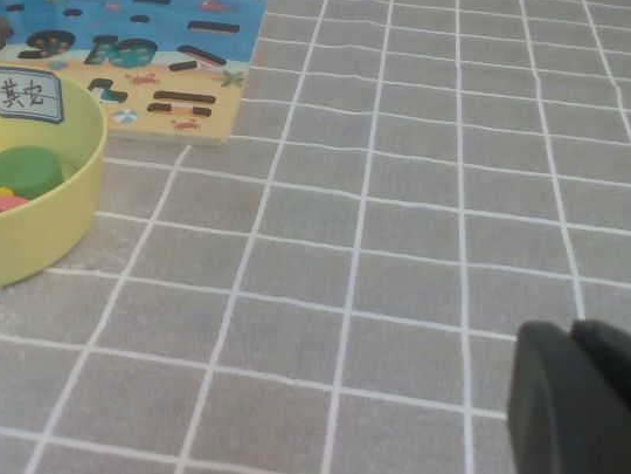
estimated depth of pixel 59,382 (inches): 10
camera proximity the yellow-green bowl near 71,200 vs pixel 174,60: yellow-green bowl near 71,200
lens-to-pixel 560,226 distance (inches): 13
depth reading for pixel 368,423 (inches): 10
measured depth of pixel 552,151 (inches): 15
